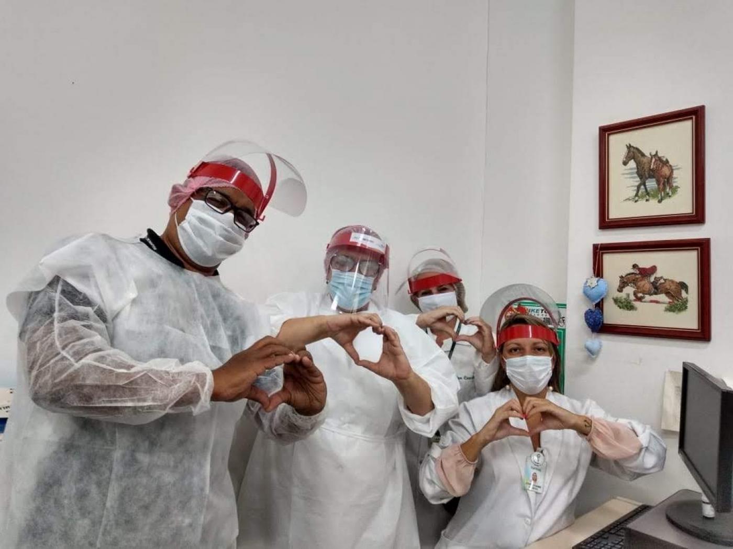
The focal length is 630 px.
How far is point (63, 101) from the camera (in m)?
1.528
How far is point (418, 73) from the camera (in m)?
2.379
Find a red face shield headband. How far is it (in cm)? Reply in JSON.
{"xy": [240, 182], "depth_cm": 128.1}
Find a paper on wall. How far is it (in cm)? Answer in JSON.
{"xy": [672, 400], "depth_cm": 183.7}
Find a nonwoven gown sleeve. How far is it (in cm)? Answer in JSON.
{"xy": [98, 365], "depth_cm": 101.0}
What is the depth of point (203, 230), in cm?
124.0
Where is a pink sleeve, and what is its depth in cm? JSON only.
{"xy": [455, 470], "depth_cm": 153.9}
